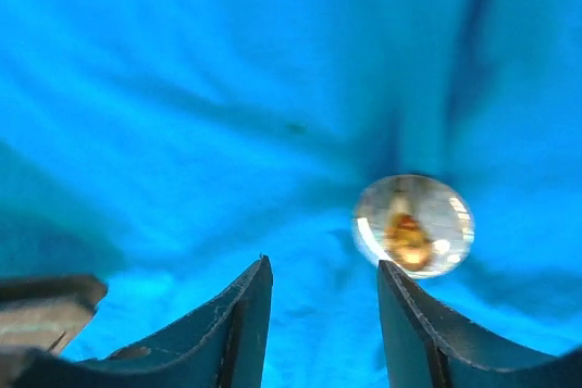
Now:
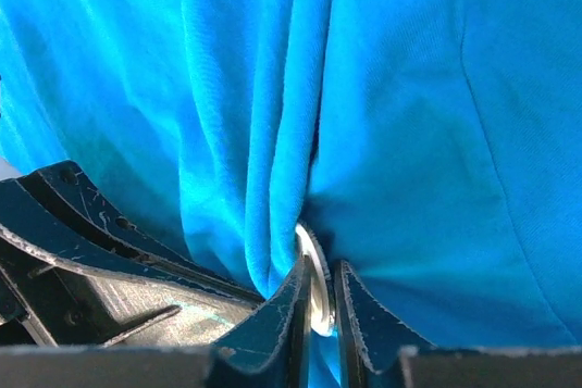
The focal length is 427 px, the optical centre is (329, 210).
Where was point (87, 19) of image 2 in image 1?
out of view
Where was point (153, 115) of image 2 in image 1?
[96, 98]
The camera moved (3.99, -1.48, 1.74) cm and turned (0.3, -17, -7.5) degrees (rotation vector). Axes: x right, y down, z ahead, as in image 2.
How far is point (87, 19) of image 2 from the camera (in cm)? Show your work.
Match in image 1: out of view, so can't triangulate
Estimated depth ≈ 18.3 cm
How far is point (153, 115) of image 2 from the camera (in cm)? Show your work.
Match in image 1: (96, 98)
Lens distortion: small
Without the rotation = (96, 98) rotated by (-0.3, 17, 7.5) degrees = (255, 93)
Shift in x = 255 - 153 = 102 px
Pixels from centre = 255 - 329 = -74 px
Depth = (focal length · move right - pixels from centre · move ahead) / shift = (427 · 3.99 - (-74) · 1.74) / 102 = (1703.73 - (-128.76)) / 102 = 1832.49 / 102 = 18.0 cm
